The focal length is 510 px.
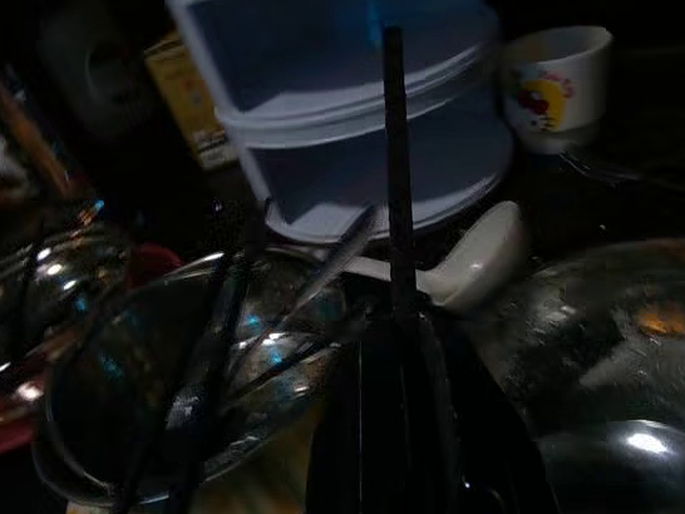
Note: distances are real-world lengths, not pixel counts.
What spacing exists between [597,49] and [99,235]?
0.398m

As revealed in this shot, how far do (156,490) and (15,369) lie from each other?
18.8cm

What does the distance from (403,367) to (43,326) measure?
0.377 metres

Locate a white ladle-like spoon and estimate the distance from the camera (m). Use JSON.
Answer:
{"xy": [471, 262], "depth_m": 0.272}

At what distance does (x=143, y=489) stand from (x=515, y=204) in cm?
21.7

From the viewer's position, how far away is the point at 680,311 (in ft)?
0.596

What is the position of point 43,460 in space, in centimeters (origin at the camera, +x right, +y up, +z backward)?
(-12.0, -8.2, -20.9)

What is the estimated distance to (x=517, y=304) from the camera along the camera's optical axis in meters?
0.203

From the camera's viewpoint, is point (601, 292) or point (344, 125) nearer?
point (601, 292)

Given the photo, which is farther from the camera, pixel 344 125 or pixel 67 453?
pixel 344 125

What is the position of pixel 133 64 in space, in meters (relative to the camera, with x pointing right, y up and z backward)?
(-0.214, 0.198, -0.530)

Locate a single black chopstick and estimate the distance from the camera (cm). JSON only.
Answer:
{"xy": [395, 173], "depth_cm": 11.9}

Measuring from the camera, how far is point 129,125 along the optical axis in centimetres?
53.4

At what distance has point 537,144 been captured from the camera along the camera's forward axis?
1.356ft

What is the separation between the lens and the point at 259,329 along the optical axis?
258mm

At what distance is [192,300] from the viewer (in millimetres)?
285

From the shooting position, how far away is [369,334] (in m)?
0.088

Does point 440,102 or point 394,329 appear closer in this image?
point 394,329

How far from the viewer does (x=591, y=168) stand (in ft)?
1.246
